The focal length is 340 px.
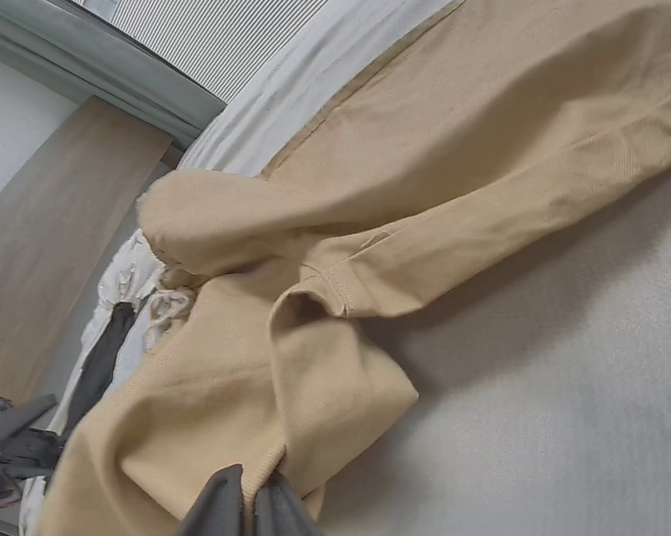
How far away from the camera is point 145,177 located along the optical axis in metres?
1.125

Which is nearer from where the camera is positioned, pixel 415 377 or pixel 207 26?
pixel 415 377

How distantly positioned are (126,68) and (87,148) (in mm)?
331

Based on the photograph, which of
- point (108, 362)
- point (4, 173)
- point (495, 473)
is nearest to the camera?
point (495, 473)

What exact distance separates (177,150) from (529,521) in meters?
1.534

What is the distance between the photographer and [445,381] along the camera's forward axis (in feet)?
0.395

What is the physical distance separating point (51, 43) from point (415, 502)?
1.560m

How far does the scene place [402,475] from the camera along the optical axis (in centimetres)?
11.0

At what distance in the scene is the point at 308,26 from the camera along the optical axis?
0.835m

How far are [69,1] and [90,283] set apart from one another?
112.5cm

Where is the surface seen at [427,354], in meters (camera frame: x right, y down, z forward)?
(0.036, 0.032, 0.132)

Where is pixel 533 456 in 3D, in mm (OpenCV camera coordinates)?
(59, 51, 87)

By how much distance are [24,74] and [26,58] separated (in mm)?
85

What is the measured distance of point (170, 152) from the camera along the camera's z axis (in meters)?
1.283

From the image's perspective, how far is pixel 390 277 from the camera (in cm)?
11.4

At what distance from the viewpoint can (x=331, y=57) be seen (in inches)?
16.82

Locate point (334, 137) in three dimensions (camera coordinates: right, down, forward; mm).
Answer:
(2, -112, 293)

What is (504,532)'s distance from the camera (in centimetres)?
7.9

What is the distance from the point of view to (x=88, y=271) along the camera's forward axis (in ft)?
2.795

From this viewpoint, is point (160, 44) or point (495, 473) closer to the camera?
point (495, 473)

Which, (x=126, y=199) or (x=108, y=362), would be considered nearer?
(x=108, y=362)

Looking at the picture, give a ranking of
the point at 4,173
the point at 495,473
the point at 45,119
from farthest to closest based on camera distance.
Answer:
the point at 45,119 → the point at 4,173 → the point at 495,473

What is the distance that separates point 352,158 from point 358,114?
55 millimetres
